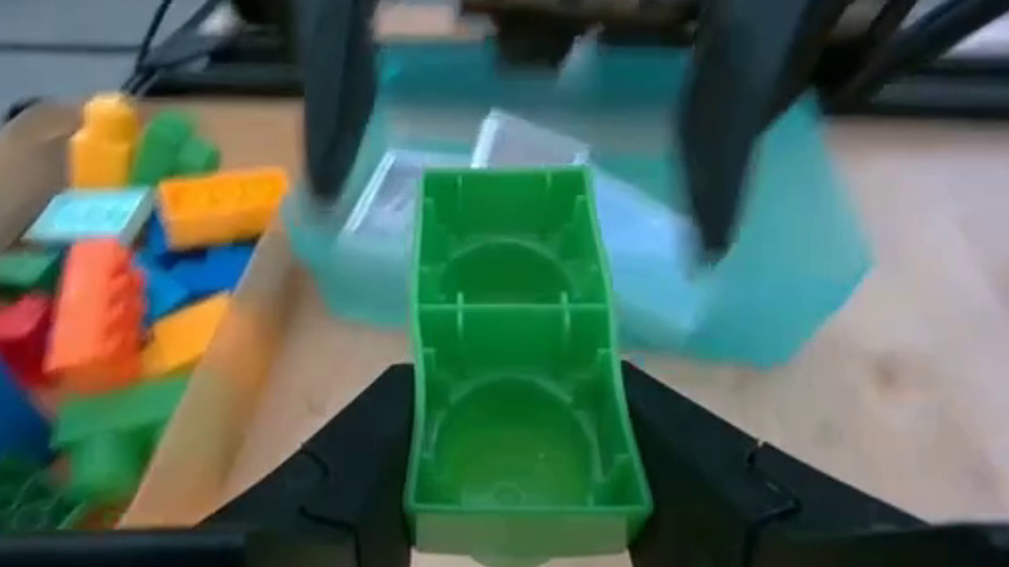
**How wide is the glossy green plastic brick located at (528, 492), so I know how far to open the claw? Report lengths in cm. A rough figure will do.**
~3 cm

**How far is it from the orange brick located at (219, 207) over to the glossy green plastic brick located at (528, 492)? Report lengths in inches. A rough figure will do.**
~11 in

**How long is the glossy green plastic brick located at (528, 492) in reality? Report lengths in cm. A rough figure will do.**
~6 cm

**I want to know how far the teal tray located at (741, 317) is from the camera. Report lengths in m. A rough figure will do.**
~0.28 m

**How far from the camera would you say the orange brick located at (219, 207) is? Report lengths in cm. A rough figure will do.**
~32 cm

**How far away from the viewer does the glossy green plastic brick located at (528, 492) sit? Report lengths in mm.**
~93 mm

